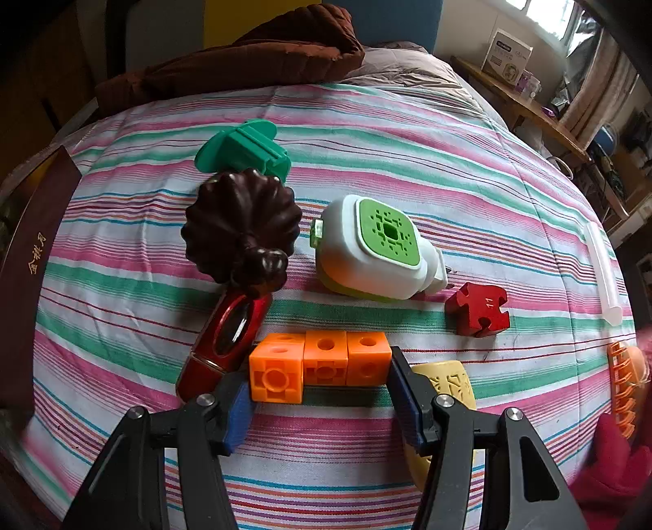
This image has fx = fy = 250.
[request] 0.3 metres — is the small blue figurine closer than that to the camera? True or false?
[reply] Small blue figurine not found.
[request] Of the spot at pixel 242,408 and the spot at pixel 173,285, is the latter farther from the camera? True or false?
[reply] True.
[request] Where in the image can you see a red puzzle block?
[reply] 479,308
